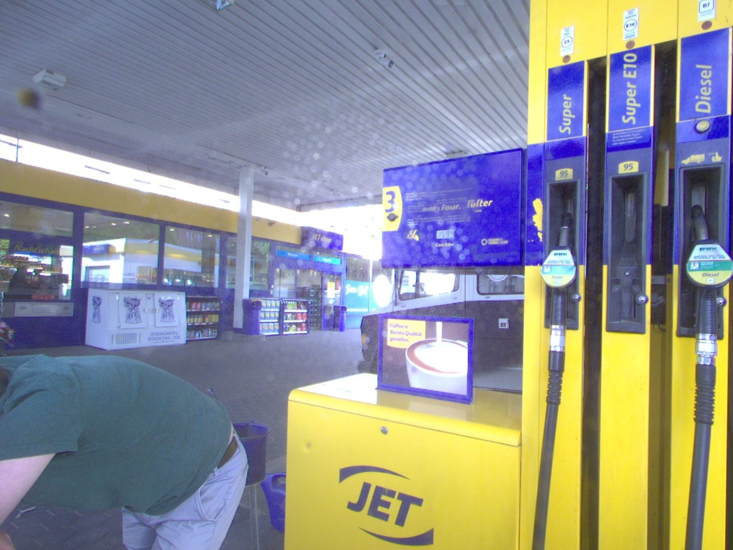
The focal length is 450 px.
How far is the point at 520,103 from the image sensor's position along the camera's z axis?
1187mm

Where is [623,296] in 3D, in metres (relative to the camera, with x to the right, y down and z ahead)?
(0.68, 0.05, 1.16)

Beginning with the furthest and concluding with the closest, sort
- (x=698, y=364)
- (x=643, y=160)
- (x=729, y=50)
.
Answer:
(x=698, y=364)
(x=729, y=50)
(x=643, y=160)

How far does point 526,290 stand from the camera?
4.42 feet

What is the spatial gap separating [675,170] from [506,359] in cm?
443

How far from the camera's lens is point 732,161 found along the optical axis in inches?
44.8

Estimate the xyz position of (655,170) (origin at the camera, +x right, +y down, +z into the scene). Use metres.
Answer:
(0.74, -0.25, 1.12)

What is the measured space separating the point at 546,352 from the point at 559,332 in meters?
0.26

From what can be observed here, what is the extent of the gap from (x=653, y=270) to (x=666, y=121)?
385 mm

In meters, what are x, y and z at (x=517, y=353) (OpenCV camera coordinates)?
(1.80, 0.87, 5.17)

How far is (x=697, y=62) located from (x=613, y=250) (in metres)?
0.45

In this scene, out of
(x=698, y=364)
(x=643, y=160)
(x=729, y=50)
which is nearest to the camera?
(x=643, y=160)

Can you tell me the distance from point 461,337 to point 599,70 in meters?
4.69

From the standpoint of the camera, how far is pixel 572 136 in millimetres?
1136

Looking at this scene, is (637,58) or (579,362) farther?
(579,362)

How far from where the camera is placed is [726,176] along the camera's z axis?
3.57 feet

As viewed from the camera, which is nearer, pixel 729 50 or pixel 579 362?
pixel 729 50

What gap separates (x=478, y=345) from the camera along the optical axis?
543cm

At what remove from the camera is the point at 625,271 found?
115 cm

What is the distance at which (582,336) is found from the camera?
4.77 m

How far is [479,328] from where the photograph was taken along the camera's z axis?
5.46 meters

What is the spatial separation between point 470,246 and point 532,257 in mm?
168

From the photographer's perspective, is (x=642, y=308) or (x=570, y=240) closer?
(x=642, y=308)
